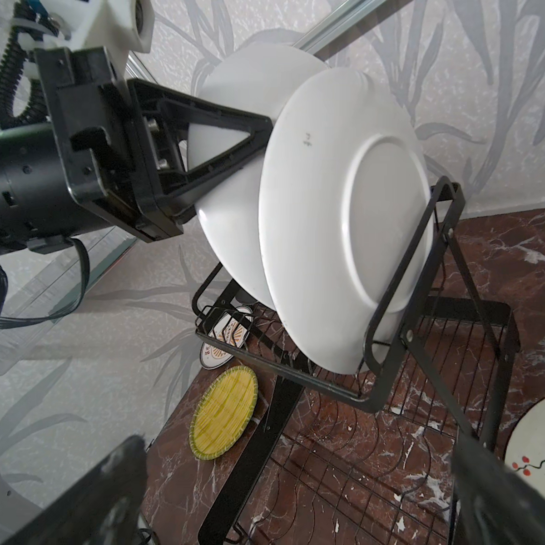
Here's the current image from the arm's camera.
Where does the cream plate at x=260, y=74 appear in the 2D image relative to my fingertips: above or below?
above
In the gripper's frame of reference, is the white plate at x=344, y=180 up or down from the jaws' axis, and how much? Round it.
0.05 m up
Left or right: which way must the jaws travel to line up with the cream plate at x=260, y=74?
left
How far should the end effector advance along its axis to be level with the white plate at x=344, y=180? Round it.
0.12 m
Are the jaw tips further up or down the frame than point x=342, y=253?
down
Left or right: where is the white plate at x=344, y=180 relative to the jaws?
right
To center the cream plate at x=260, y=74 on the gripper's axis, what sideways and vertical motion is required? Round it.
0.03 m left, 0.11 m up
